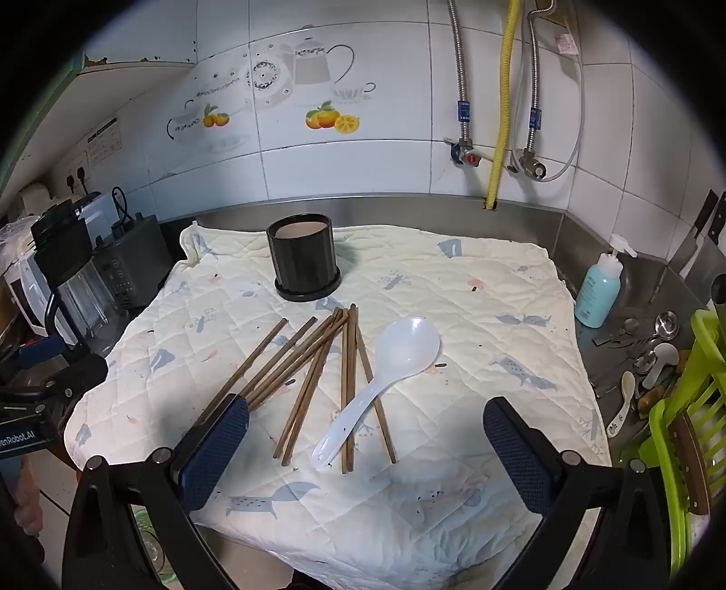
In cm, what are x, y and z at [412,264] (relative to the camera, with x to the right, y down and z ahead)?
(8.9, -9.0, 50.3)

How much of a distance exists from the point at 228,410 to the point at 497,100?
0.582 metres

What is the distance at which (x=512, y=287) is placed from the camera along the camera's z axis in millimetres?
429

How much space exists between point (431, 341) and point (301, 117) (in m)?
0.455

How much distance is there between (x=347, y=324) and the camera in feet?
1.256

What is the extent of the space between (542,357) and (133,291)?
29.08 inches

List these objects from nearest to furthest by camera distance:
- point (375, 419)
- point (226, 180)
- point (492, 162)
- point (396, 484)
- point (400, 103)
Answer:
point (396, 484), point (375, 419), point (400, 103), point (492, 162), point (226, 180)

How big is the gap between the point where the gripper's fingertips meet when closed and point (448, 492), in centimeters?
16.4

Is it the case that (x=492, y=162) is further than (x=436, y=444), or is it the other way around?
(x=492, y=162)

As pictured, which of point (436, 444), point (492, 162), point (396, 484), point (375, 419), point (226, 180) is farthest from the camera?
point (226, 180)

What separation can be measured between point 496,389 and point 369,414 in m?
0.149

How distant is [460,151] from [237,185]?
1.483 ft

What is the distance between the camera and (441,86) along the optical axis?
36.0 centimetres

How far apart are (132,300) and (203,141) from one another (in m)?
0.372

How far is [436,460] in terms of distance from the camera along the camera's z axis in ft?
0.769

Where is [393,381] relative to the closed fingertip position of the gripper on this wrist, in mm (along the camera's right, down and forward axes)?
(32, 40, 179)

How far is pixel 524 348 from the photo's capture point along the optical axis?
1.089ft

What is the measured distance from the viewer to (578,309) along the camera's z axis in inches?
14.83

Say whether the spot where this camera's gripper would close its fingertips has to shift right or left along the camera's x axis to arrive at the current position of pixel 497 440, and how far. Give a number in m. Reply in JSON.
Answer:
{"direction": "right", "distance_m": 0.050}

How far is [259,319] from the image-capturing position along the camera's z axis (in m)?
0.408

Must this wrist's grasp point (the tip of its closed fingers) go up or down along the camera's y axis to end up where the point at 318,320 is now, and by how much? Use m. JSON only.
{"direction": "up", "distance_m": 0.026}

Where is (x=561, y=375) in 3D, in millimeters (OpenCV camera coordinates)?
(258, 81, 293)

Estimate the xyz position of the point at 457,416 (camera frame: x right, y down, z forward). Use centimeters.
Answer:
(9.9, 10.9, 27.0)

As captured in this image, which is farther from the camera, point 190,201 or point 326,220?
point 190,201

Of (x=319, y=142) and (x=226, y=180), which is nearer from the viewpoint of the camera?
(x=319, y=142)

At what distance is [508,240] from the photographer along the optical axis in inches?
20.49

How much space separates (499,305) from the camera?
40.3cm
